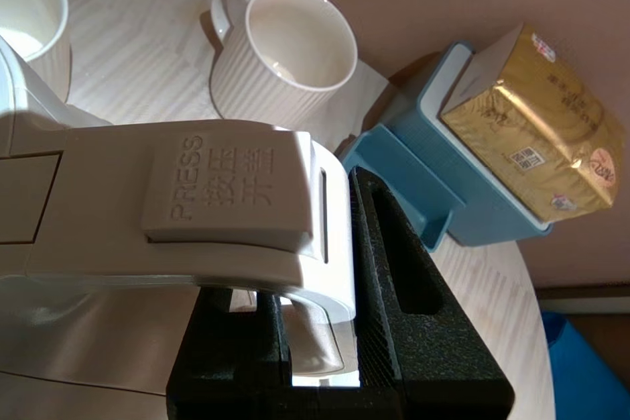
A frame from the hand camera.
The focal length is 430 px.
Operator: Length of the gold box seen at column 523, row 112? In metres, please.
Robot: 0.162 m.
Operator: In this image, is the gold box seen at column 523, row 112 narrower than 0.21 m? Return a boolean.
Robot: True
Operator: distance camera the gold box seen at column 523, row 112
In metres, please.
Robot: 0.320 m.
